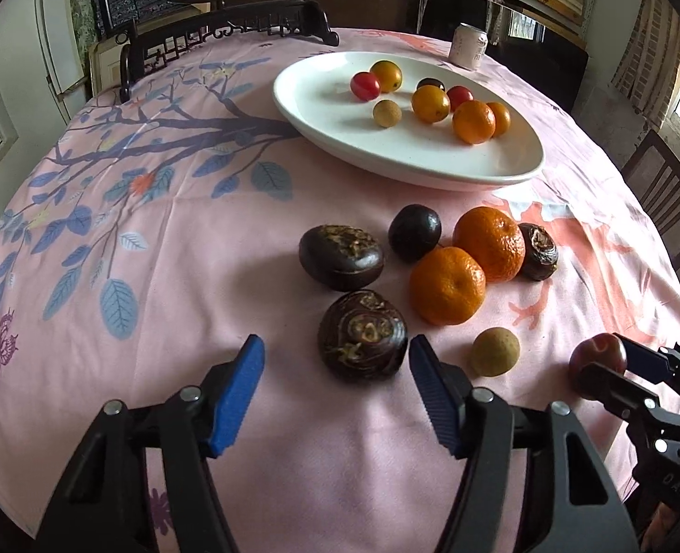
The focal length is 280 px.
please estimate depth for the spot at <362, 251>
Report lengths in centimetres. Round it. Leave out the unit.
12
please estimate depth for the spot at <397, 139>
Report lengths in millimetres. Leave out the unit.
207
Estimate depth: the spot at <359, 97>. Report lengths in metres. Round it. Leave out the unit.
0.23
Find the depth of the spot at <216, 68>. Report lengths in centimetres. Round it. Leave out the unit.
30
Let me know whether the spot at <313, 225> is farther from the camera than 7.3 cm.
yes
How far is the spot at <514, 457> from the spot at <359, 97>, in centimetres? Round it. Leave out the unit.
30
